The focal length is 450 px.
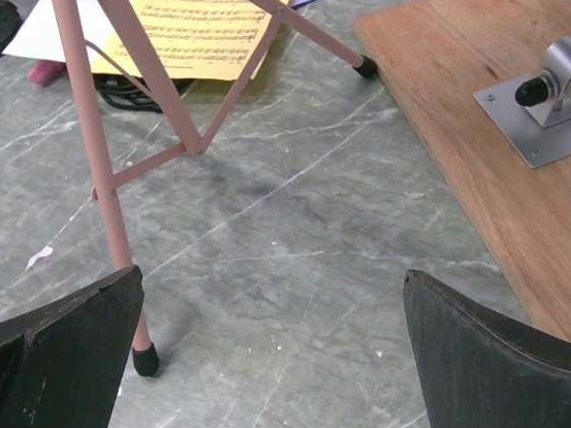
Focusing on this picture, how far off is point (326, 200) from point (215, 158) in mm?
134

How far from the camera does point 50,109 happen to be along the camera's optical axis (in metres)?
0.576

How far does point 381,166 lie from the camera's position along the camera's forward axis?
43.1cm

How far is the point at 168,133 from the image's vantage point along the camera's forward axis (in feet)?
1.673

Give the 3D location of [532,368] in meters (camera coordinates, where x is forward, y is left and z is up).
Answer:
(0.070, -0.039, -0.025)

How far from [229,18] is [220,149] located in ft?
0.643

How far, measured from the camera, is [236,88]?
1.449 feet

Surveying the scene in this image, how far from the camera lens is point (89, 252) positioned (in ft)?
1.462

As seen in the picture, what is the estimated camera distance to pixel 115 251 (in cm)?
31.7

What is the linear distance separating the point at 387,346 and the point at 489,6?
0.395 m

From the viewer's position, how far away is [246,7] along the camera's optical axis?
57.8 cm

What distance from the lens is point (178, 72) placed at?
50.8 centimetres

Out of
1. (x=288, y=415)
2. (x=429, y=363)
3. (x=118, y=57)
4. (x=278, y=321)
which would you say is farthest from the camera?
(x=118, y=57)

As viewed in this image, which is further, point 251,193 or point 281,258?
point 251,193

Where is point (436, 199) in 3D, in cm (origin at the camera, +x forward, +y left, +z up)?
(40.1, -13.5, 1.3)

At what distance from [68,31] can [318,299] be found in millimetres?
261

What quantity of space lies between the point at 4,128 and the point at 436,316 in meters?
0.624

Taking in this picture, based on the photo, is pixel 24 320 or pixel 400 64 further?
pixel 400 64

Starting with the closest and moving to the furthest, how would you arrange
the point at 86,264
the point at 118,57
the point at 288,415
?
the point at 288,415
the point at 86,264
the point at 118,57

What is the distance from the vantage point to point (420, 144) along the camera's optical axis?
0.436 metres

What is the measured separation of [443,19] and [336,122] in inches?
6.92

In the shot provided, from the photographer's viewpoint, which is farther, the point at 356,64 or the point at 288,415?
the point at 356,64

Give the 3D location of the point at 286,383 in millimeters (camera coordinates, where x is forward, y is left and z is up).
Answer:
(343, -1, -131)
